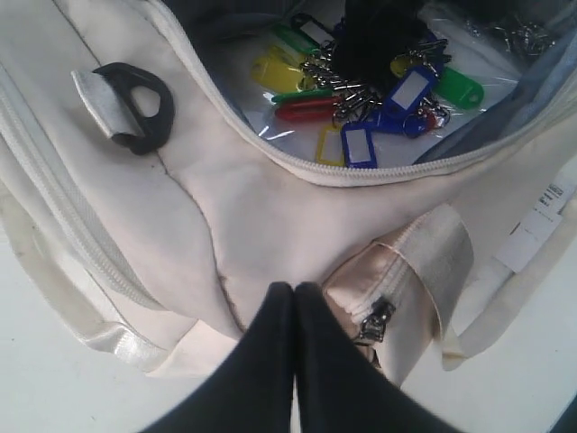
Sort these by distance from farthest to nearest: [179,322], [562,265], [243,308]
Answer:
[562,265]
[179,322]
[243,308]

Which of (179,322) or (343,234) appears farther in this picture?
(179,322)

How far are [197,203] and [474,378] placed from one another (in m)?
0.240

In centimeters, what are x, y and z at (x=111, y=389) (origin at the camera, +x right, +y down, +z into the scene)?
(-11.5, 12.6, 29.4)

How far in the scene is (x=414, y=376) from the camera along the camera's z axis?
30.5 centimetres

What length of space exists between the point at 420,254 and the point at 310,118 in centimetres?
16.7

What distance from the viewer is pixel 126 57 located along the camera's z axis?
212 mm

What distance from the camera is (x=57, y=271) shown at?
289 millimetres

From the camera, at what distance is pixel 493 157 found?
18.5 centimetres

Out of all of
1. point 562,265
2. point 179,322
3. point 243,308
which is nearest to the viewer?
point 243,308

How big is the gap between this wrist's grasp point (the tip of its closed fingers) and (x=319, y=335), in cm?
3.3

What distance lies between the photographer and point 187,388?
29.6 cm

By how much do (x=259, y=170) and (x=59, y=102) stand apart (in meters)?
0.096

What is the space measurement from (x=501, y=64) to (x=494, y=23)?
1.99 inches

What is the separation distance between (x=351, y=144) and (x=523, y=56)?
0.172 meters

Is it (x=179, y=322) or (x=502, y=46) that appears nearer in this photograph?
(x=179, y=322)

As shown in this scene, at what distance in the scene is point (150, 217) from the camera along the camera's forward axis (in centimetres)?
17.4

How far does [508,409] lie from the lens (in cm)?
29.9

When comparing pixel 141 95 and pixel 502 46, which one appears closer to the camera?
pixel 141 95

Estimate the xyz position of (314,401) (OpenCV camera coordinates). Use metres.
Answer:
(0.004, 0.031, 0.066)

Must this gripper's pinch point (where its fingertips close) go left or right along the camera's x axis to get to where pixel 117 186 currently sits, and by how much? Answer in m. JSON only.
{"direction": "left", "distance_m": 0.071}

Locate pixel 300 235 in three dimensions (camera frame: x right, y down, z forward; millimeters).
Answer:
(5, 16, 178)

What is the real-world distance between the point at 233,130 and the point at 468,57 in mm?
249

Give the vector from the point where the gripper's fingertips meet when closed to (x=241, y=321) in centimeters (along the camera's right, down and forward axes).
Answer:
(-1.9, 1.6, 5.0)

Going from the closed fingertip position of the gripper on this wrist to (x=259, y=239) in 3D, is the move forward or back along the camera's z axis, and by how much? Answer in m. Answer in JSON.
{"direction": "forward", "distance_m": 0.055}

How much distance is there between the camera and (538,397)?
0.304 metres

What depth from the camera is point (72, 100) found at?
0.203m
